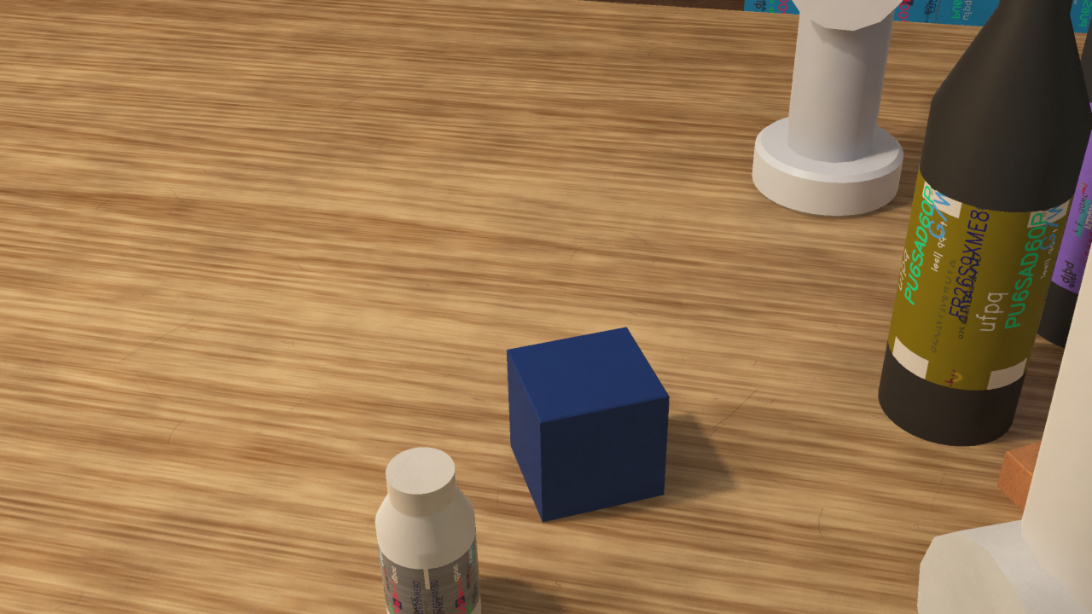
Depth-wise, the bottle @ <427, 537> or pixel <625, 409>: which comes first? Looks like the bottle @ <427, 537>.
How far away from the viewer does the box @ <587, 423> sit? Roughly 591 mm.
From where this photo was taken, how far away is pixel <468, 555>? It's about 533 mm away.
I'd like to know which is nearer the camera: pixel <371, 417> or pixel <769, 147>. It looks like pixel <371, 417> is nearer.
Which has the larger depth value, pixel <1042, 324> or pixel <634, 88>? Pixel <634, 88> lies farther out.
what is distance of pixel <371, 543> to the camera 610 mm, roughly.
